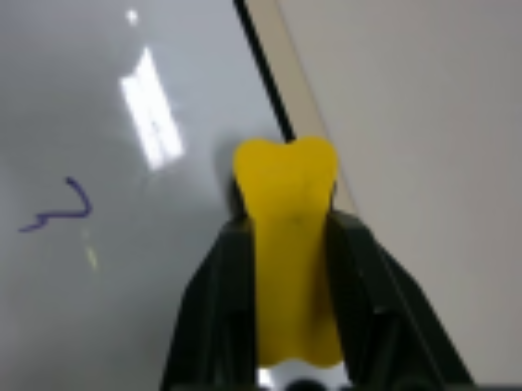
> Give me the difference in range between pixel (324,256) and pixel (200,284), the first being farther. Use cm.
2.4 cm.
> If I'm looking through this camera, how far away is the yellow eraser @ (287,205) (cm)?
9.4 cm.
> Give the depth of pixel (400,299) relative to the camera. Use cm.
6.3 cm.
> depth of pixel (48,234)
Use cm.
9.6 cm.
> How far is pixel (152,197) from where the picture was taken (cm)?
10.3 cm.
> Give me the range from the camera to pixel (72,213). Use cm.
9.7 cm.
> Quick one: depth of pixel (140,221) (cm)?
10.1 cm.
